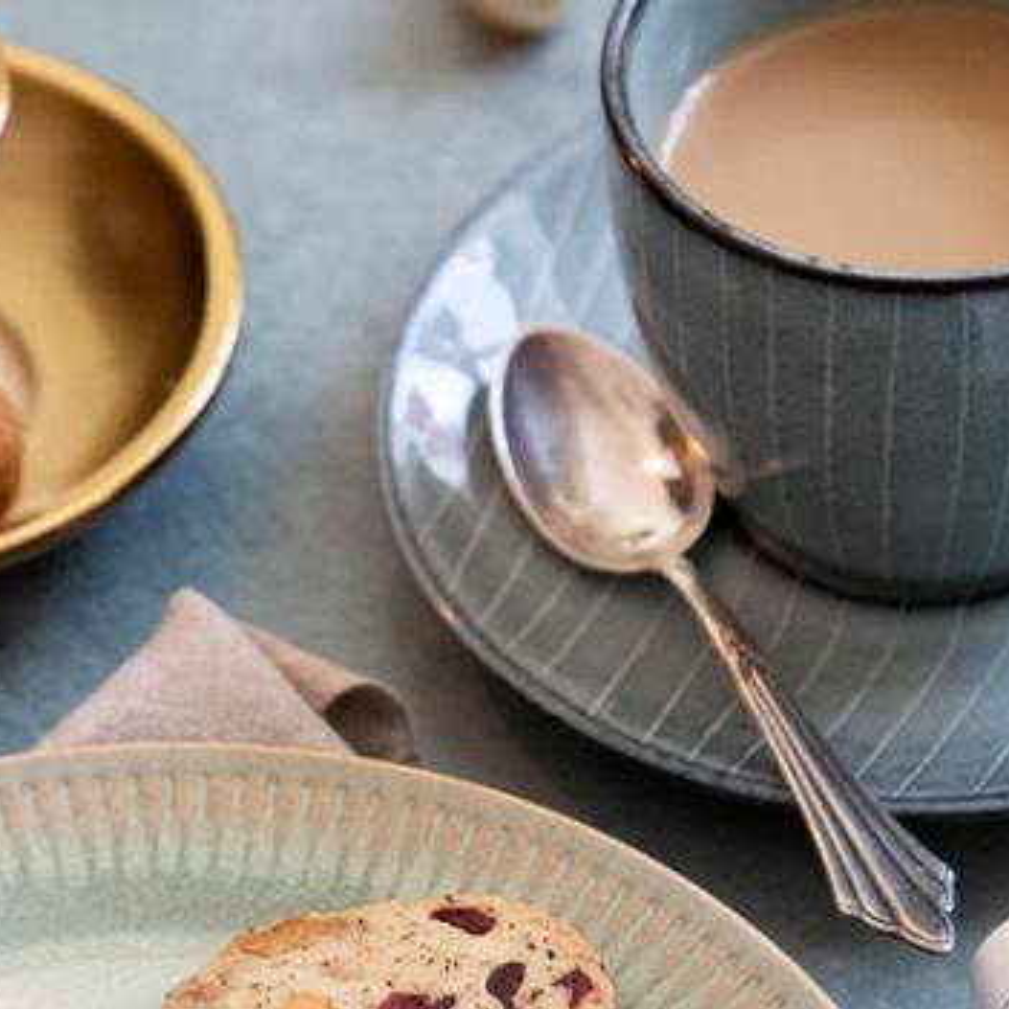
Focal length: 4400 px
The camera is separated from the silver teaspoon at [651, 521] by 68cm.
